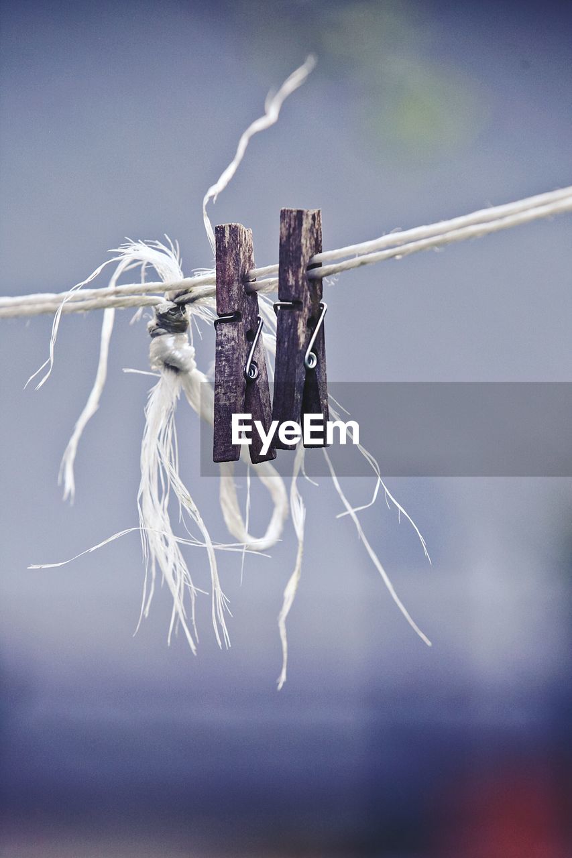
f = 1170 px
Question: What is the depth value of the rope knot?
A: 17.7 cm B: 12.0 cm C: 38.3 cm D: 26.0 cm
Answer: C: 38.3 cm

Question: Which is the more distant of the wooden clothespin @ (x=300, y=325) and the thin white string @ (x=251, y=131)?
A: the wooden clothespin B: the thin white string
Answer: B: the thin white string

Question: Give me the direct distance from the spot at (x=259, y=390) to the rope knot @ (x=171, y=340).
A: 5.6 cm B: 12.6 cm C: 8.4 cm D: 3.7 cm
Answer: A: 5.6 cm

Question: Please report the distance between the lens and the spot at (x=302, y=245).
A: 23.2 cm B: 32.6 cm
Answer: B: 32.6 cm

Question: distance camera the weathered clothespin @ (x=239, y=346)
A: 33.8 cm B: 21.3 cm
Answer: A: 33.8 cm

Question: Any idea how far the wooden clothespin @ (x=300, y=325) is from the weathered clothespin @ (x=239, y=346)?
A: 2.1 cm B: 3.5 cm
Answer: A: 2.1 cm

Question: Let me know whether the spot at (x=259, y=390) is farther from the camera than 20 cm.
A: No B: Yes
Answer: B: Yes

